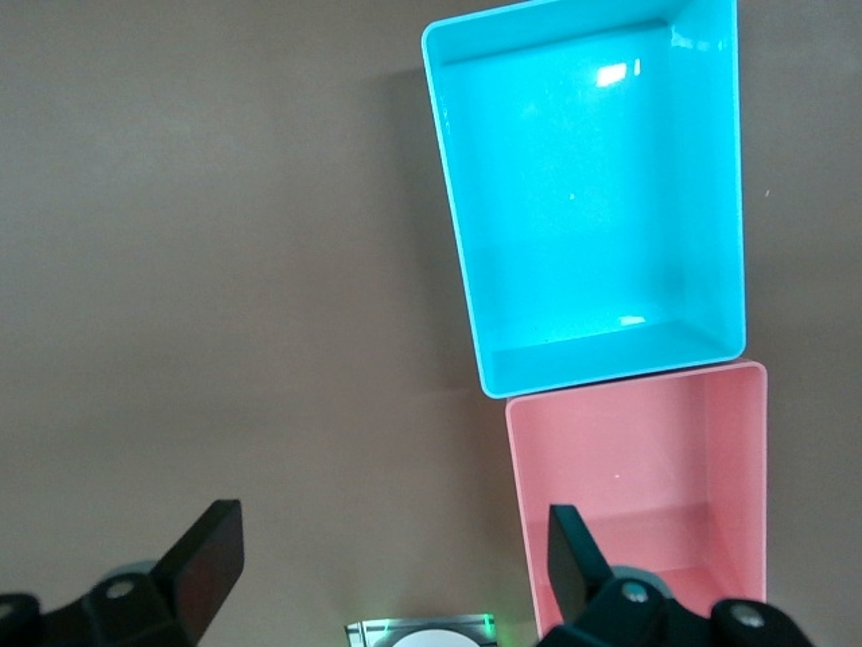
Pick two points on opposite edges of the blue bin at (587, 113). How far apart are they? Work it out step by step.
Physical size ≈ 25.8 cm
Edges: (451, 210), (740, 162)
Size in pixels = √((740 − 451)² + (210 − 162)²) = 293 px
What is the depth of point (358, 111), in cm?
51.5
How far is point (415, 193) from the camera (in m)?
0.534
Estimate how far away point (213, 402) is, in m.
0.603
